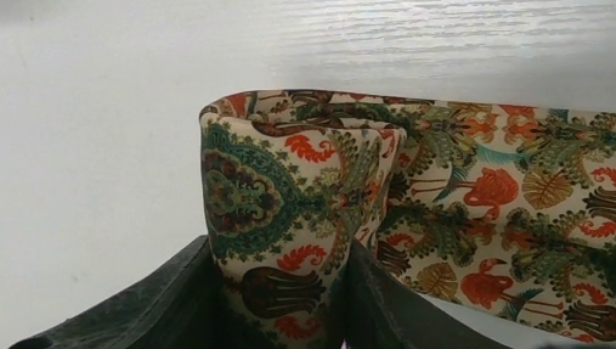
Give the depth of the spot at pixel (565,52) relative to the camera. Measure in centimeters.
16.4
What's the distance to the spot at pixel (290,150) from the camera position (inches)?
4.2
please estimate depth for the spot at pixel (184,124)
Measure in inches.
8.6
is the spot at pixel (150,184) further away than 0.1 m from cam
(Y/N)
Y
